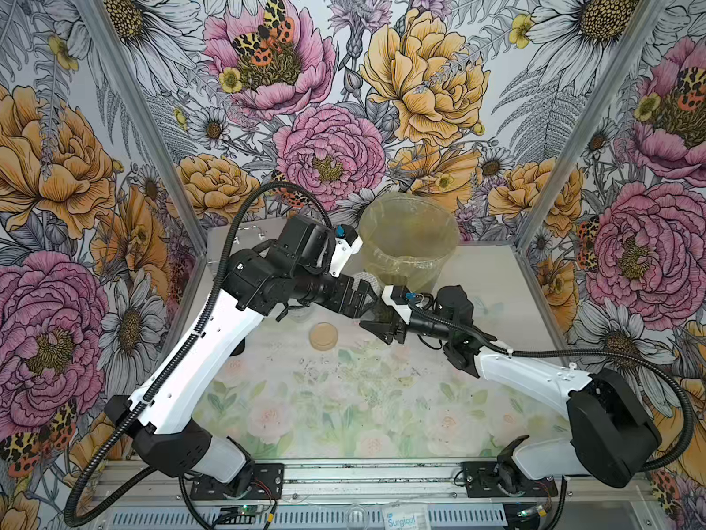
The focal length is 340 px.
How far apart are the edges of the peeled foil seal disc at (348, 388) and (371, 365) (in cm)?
8.6
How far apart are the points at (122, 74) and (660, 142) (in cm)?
123.2
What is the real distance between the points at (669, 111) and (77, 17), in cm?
125.4
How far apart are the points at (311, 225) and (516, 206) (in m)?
0.940
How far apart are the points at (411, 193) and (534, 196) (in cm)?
41.9
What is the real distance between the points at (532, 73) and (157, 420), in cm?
106.6
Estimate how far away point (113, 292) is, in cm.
80.9
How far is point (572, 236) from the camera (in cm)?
100.7
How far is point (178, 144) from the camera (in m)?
0.972
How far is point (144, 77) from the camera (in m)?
0.836
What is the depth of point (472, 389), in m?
0.895
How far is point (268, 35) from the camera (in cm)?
78.4
